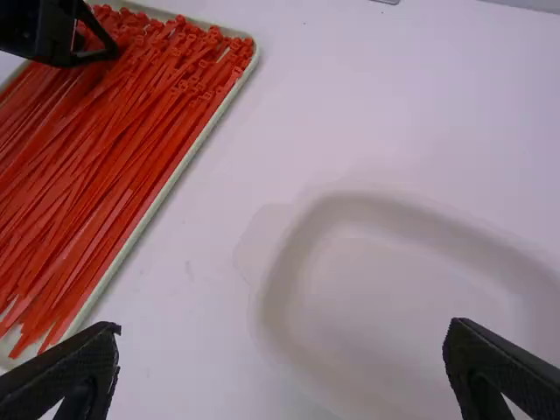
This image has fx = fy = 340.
From the camera, how far is the tray near <10, 339>?
Answer:
271mm.
Determine the vertical component, in the gripper camera image, of the tray near <10, 339>'s offset from the gripper's pointing line.
Answer:
135mm down.
gripper to the tray near <10, 339>: go left or go right?
Answer:
Left.
